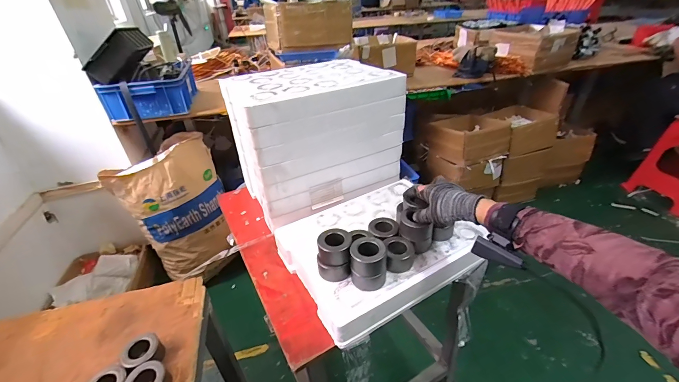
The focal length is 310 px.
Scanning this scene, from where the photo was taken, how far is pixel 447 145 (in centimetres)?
162.1

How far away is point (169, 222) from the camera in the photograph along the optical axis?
50.18 inches

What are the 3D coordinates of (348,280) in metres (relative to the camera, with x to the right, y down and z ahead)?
(0.016, 0.160, 0.551)

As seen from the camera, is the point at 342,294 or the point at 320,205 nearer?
the point at 342,294

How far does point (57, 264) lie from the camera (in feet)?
4.394

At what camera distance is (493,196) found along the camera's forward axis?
1.810 meters

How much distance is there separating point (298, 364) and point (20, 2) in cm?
157.9

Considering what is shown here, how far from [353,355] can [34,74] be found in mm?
1570

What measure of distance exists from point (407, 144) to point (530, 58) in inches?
29.64

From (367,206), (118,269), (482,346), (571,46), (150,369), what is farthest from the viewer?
(571,46)

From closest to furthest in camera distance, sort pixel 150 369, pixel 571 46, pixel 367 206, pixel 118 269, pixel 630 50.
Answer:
1. pixel 150 369
2. pixel 367 206
3. pixel 118 269
4. pixel 571 46
5. pixel 630 50

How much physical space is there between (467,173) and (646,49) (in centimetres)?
136.9

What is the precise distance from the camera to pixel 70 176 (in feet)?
4.391

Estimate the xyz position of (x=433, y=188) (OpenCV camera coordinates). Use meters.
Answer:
(0.165, -0.004, 0.543)

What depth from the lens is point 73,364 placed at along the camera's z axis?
54.9 cm

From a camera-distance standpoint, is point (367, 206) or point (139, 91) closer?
point (367, 206)

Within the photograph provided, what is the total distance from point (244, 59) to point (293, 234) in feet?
4.731

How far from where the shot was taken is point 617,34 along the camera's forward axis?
2.015m

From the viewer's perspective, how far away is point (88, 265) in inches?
58.07

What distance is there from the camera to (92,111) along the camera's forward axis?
1374 mm

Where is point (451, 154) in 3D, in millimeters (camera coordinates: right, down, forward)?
(587, -190, 1616)

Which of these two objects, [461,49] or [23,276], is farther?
[461,49]

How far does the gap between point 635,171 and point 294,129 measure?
2224 millimetres
